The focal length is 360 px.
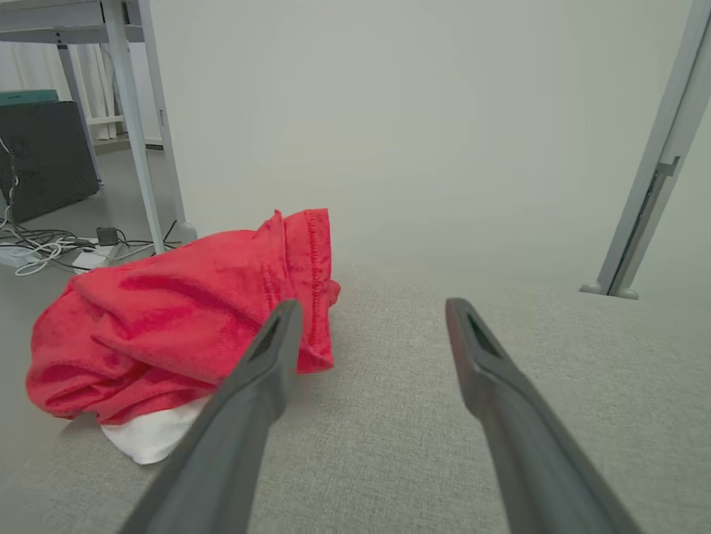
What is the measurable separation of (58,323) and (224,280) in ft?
0.469

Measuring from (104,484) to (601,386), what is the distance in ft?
1.123

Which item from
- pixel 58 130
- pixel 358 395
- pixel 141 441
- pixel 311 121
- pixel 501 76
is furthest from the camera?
pixel 58 130

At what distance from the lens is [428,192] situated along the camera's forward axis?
74.2cm

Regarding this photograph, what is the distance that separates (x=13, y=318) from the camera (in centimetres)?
101.8

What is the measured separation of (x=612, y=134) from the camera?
60.8 centimetres

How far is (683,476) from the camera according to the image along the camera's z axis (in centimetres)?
19.3

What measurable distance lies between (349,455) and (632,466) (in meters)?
0.176

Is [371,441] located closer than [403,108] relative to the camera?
Yes

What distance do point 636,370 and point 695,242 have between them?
21.93 inches

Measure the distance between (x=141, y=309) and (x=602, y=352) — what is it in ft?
1.192

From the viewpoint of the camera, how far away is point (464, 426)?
0.235 metres

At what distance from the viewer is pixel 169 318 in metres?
0.232

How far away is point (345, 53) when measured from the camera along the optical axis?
67.9cm

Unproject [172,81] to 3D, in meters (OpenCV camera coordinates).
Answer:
(-0.380, -0.389, 0.791)

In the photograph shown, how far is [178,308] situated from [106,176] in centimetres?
252.2

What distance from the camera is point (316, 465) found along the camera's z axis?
216mm

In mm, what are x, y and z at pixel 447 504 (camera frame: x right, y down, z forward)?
(51, 133, 191)

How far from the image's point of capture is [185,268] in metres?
0.242

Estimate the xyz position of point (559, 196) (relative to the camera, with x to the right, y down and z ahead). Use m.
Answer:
(0.395, -0.136, 0.674)

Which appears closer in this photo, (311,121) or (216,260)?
(216,260)

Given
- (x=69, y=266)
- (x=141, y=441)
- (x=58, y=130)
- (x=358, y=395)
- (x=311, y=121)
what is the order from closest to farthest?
(x=141, y=441) → (x=358, y=395) → (x=311, y=121) → (x=69, y=266) → (x=58, y=130)

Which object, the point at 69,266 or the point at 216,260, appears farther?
the point at 69,266
